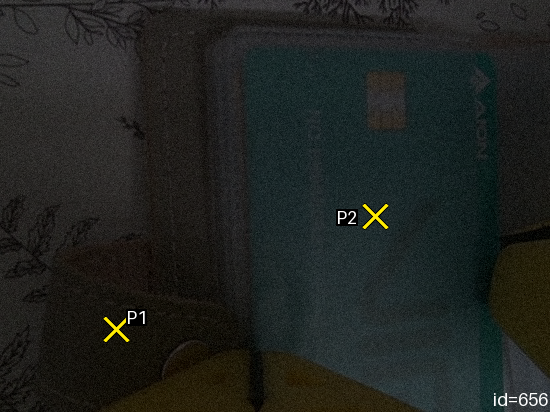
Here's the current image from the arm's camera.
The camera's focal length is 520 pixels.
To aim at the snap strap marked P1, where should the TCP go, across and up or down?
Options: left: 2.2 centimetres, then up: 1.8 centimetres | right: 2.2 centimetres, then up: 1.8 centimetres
left: 2.2 centimetres, then up: 1.8 centimetres
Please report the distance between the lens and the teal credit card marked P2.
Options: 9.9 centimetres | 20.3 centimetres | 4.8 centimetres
9.9 centimetres
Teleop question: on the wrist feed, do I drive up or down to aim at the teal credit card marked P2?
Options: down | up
up
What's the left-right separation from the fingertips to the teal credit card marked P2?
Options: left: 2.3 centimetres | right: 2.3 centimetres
right: 2.3 centimetres
